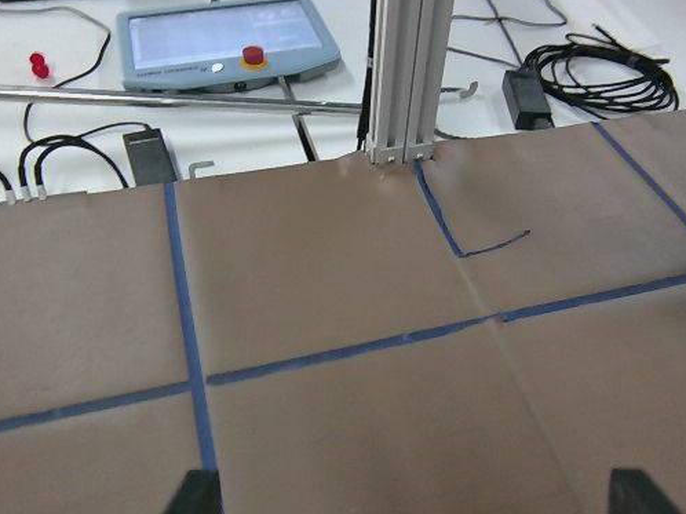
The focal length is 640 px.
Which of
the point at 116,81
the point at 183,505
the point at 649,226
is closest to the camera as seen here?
the point at 183,505

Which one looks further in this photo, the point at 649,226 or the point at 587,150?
the point at 587,150

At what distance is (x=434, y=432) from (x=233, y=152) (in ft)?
1.18

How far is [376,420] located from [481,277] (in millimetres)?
156

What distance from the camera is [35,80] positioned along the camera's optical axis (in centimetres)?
80.4

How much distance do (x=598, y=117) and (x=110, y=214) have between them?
54.1 cm

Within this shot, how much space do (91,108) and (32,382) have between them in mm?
370

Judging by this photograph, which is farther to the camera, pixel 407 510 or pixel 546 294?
pixel 546 294

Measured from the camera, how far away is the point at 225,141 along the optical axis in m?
0.68

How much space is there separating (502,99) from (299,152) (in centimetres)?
26.4

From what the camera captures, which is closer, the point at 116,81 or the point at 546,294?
the point at 546,294

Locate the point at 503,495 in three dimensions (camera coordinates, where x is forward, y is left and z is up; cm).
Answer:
(42.7, -10.8, -16.1)

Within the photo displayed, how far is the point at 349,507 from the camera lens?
42.2 cm

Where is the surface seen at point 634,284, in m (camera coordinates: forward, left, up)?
(0.533, -0.247, -0.023)

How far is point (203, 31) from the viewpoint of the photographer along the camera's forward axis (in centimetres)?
83.8

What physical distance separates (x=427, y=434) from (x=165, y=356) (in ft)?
0.67

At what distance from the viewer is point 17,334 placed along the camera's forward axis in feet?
1.63

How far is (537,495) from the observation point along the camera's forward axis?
1.401 ft

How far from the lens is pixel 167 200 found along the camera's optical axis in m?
0.58

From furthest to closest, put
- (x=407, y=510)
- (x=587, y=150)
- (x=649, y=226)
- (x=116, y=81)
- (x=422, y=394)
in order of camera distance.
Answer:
(x=116, y=81) > (x=587, y=150) > (x=649, y=226) > (x=422, y=394) > (x=407, y=510)

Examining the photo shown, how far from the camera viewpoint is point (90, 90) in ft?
2.38

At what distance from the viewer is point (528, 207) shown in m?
0.58

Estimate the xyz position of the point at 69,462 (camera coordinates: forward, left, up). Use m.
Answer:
(0.439, 0.184, -0.138)
